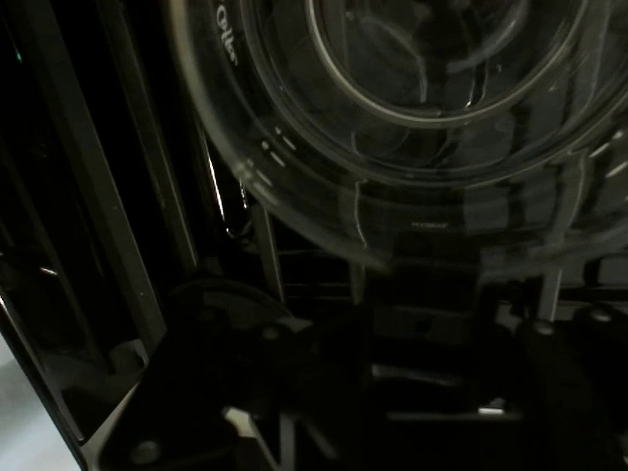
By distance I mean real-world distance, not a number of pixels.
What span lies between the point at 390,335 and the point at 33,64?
245mm

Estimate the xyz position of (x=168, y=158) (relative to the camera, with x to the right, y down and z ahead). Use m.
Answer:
(-0.083, -0.044, 0.286)

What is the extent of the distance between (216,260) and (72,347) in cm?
16.6

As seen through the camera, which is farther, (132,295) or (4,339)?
(132,295)

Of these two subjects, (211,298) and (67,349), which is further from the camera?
(67,349)

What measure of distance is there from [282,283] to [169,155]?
0.326ft

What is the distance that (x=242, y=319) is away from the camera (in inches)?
12.27

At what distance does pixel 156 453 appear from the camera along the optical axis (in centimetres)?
8.3

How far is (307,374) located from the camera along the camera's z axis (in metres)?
0.109

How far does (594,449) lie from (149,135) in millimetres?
259

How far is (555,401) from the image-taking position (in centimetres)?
9.2

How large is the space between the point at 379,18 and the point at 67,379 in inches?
13.50

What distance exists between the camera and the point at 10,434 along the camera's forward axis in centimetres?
48.6

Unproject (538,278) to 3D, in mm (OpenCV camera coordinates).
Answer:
(119, 23, 274)

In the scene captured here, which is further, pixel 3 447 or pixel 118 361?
pixel 3 447

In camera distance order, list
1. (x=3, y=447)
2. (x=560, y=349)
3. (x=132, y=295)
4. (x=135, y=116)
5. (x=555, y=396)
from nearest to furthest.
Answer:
1. (x=555, y=396)
2. (x=560, y=349)
3. (x=135, y=116)
4. (x=132, y=295)
5. (x=3, y=447)

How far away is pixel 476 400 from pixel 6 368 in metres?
0.241

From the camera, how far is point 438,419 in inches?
3.71

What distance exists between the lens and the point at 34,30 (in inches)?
9.85

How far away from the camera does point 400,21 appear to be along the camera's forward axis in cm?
22.7

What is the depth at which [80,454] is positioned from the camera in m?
0.296

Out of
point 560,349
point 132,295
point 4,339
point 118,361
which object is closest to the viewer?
point 560,349

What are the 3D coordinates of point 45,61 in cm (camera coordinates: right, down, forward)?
(-13.8, -9.0, 25.6)
